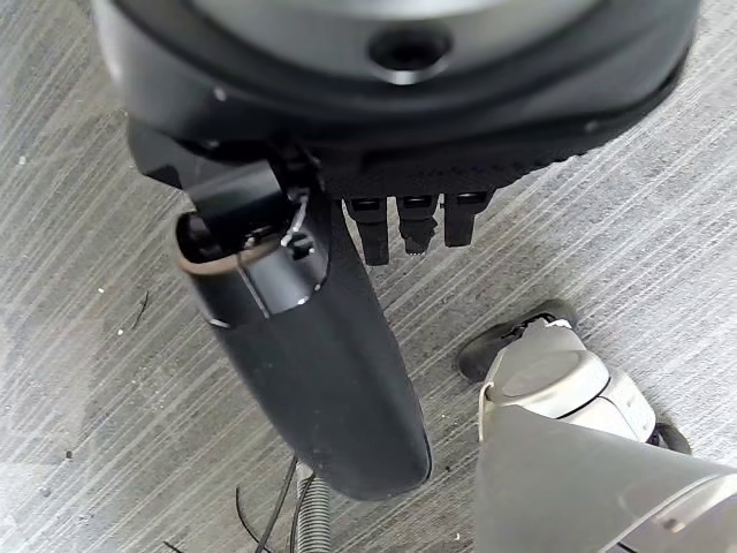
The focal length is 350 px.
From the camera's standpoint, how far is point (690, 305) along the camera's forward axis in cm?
47.9

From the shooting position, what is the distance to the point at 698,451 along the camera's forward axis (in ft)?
1.56

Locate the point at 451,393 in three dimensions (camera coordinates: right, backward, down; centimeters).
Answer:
(13.3, -55.6, 16.9)

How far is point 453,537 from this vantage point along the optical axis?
560 millimetres

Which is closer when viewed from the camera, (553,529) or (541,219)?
(553,529)

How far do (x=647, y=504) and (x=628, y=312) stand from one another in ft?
1.48

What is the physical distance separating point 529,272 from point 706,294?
0.747ft

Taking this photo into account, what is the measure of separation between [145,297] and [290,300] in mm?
759

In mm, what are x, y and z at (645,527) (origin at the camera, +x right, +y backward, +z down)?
(102, -127, 88)

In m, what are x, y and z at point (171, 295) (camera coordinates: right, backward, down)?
(-0.384, -0.675, 0.014)

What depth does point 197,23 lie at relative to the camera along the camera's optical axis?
39 mm

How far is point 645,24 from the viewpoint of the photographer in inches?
1.67

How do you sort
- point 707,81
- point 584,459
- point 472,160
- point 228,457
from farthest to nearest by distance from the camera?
point 228,457 > point 707,81 > point 584,459 > point 472,160

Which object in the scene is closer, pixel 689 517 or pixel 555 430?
pixel 689 517

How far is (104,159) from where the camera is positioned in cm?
70.7

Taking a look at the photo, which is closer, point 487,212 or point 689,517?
point 689,517

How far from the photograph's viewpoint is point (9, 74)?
77.2 centimetres

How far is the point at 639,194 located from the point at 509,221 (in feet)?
0.57

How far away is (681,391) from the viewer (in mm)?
482

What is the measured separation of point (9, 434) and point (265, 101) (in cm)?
116.4

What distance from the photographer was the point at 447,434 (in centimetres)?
56.0

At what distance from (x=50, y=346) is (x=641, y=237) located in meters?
1.13

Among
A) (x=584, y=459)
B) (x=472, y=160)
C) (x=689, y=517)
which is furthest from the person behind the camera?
(x=584, y=459)
